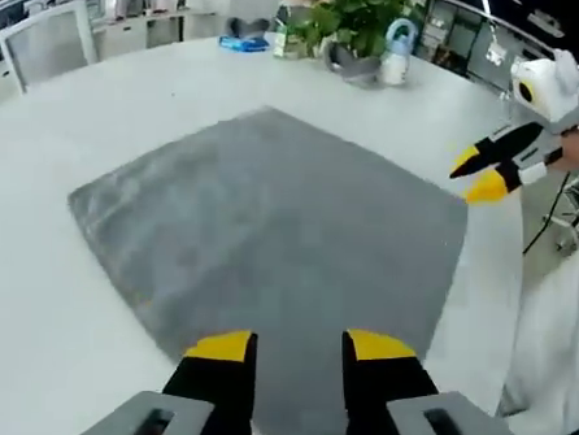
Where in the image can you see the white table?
[22,321]

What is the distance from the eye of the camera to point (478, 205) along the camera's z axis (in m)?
0.331

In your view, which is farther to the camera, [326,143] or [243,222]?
[326,143]

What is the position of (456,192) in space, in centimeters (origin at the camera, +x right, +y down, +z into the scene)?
(24.0, -3.4, 34.4)

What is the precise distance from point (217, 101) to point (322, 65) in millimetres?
449

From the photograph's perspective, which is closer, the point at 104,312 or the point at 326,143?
the point at 104,312

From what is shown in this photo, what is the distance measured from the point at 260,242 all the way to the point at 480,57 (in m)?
7.402

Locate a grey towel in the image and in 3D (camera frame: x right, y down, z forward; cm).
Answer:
[277, 243], at (-1.1, 2.2, 23.4)

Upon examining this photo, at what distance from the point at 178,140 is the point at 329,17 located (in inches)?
22.33

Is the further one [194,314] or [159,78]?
[159,78]

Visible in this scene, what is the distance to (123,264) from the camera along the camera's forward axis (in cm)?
19.4

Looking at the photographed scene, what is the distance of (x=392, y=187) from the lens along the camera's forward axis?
32.2 centimetres

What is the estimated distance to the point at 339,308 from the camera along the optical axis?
0.200 meters

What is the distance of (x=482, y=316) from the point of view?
0.669 feet

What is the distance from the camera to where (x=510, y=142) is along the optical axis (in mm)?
226

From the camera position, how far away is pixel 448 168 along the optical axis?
0.392 m

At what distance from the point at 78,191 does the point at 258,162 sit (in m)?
0.222

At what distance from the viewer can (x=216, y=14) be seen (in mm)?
2551

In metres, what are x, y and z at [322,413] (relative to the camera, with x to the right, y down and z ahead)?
(0.018, 0.125, 0.142)
